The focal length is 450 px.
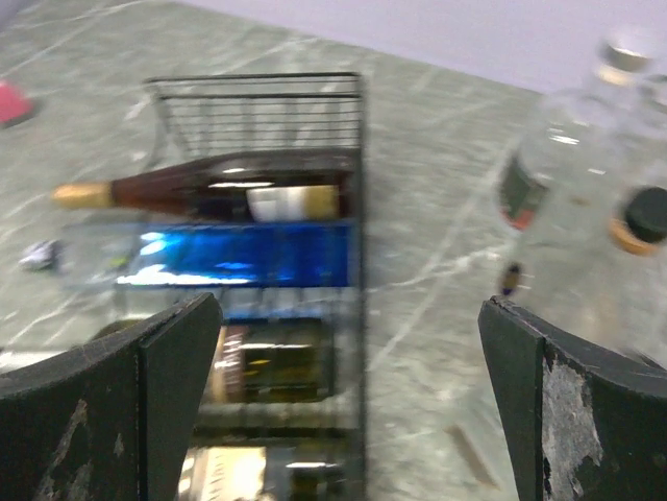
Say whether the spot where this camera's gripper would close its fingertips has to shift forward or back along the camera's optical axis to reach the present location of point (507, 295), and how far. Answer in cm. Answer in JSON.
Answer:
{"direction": "forward", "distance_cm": 16.3}

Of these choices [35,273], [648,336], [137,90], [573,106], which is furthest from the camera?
[137,90]

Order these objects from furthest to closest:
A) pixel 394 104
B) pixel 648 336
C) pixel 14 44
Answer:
pixel 14 44, pixel 394 104, pixel 648 336

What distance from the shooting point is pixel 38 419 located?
0.071m

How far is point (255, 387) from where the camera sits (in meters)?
0.374

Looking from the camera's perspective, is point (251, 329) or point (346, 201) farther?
point (346, 201)

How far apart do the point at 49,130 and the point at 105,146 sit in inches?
3.33

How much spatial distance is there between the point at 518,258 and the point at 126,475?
28.9 cm

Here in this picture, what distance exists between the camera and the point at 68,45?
0.671 metres

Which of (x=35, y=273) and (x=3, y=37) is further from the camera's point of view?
(x=3, y=37)

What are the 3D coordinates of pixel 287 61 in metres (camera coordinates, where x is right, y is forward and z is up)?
(-0.063, 0.625, 0.260)

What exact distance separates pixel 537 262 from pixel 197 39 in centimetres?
57.8

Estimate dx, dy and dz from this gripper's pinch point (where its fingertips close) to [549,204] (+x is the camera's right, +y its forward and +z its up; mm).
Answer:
(161, 187, 54)

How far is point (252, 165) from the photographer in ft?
1.485

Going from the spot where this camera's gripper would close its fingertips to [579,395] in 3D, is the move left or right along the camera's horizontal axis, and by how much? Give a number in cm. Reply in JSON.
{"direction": "right", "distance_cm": 3.8}

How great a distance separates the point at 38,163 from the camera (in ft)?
1.898

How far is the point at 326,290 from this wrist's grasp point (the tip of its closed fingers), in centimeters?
32.0

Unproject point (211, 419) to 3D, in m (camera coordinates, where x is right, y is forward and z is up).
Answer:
(-0.110, 0.419, -0.153)

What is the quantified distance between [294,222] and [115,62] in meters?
0.416

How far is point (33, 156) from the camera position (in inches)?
23.01

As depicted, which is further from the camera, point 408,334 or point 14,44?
point 14,44

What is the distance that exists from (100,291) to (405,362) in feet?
1.077

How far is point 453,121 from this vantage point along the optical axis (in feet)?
1.831

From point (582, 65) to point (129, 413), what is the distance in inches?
23.76

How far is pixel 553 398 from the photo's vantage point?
88mm

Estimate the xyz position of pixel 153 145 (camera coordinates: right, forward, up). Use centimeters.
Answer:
(-22.2, 57.7, 13.0)

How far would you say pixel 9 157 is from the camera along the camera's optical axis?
1.924 ft
